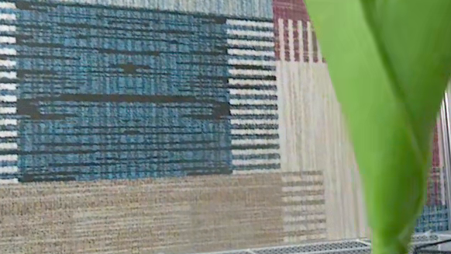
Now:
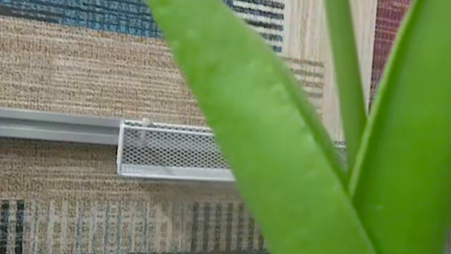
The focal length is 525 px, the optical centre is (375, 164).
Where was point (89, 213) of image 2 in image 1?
out of view
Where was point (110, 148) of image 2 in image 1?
out of view
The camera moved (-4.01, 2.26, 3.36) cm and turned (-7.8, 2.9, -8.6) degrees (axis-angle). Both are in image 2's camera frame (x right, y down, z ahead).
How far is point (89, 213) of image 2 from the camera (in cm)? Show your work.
Same point in image 1: out of view, so can't triangulate
Estimated depth ~ 63.2 cm
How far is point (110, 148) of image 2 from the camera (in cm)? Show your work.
Same point in image 1: out of view, so can't triangulate
Estimated depth ~ 63.7 cm
